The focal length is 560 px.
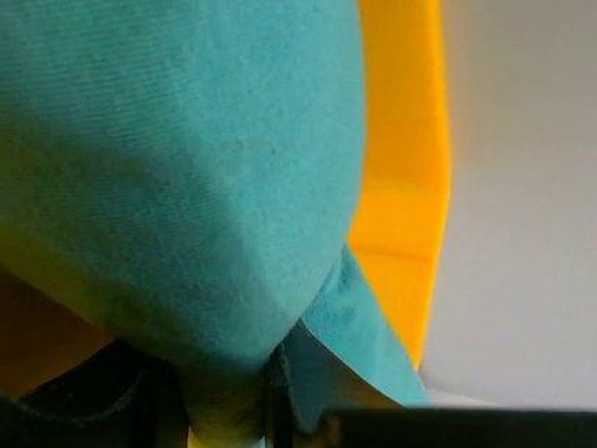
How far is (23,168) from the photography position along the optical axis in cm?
7.1

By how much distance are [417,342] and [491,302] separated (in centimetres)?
21.3

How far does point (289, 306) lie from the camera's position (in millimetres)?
98

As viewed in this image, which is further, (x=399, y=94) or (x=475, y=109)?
(x=475, y=109)

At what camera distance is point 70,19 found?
0.064m

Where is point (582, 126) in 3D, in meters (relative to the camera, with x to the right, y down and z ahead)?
(0.118, -0.040, 0.239)

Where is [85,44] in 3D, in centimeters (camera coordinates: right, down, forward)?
(-2.6, -2.2, 6.5)

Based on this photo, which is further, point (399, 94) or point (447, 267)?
point (447, 267)

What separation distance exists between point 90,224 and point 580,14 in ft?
0.595

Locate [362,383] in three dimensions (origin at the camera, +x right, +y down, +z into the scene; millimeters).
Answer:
(10, 24, 84)

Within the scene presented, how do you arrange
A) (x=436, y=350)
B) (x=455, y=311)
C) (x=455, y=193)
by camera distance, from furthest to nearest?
(x=436, y=350) → (x=455, y=311) → (x=455, y=193)

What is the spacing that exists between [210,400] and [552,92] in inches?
7.47

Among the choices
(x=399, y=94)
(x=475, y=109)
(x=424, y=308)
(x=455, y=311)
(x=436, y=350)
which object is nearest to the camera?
(x=399, y=94)

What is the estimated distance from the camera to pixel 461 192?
0.317 metres

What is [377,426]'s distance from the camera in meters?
0.033

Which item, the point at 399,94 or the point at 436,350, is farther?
the point at 436,350

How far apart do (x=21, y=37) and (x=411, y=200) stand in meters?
0.237

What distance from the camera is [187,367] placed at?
0.296 ft

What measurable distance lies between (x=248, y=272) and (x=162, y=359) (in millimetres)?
21

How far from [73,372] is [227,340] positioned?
0.025 m

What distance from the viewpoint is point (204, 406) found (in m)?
0.105

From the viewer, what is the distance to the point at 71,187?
73 mm

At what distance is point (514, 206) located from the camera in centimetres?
31.2
